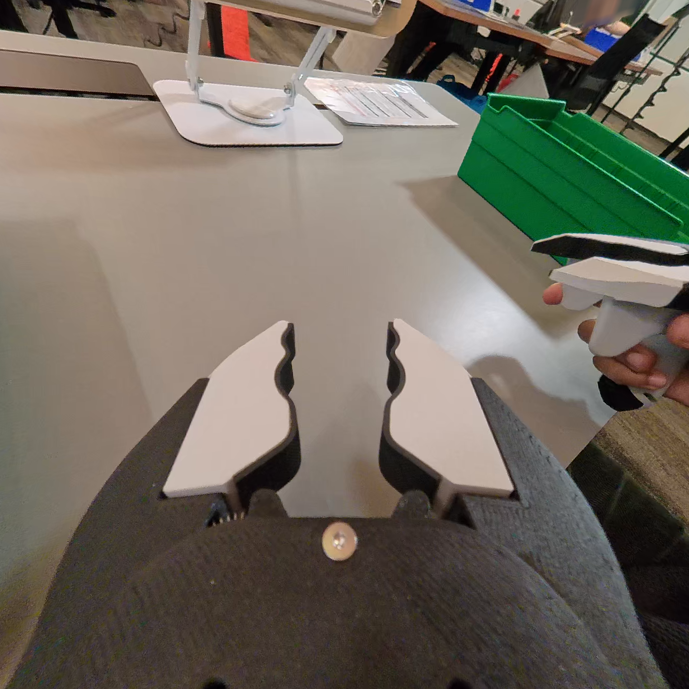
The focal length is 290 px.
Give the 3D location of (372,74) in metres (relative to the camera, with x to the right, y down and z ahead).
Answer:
(0.215, -2.058, 2.203)

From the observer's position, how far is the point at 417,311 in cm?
27.5

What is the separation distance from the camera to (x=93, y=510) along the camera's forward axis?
58mm

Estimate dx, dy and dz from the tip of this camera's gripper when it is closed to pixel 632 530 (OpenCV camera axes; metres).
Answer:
(0.264, 0.180, 0.120)

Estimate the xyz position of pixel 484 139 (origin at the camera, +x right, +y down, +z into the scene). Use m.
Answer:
(0.198, -0.290, 0.409)

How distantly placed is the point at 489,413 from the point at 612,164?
0.607m

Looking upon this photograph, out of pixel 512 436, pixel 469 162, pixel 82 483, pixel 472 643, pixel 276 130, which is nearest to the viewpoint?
pixel 472 643

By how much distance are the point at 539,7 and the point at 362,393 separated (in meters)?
5.366

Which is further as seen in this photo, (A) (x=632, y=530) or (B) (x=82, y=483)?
(A) (x=632, y=530)

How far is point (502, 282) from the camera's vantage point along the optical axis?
1.099ft

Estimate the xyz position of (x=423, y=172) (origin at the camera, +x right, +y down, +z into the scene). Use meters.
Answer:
(0.122, -0.264, 0.444)

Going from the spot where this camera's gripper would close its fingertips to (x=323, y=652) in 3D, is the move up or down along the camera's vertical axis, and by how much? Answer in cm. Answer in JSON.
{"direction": "down", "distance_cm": 5.1}

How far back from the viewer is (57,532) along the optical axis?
0.446 feet

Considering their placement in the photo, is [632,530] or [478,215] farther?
[478,215]

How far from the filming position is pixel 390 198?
14.89 inches

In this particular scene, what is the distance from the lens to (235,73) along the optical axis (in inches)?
18.72

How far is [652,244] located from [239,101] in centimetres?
48.6

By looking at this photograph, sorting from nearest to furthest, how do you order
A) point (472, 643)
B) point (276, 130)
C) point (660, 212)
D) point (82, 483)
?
point (472, 643), point (82, 483), point (660, 212), point (276, 130)

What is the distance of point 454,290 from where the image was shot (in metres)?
0.306

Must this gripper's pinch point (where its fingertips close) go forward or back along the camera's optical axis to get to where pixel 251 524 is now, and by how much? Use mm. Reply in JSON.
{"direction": "back", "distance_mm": 92}

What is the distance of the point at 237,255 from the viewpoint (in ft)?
0.850

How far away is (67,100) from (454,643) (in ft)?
1.753

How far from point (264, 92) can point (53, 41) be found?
0.274 metres

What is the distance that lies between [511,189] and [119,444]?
20.11 inches

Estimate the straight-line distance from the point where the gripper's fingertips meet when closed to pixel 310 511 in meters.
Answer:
0.109

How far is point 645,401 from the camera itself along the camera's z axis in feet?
0.741
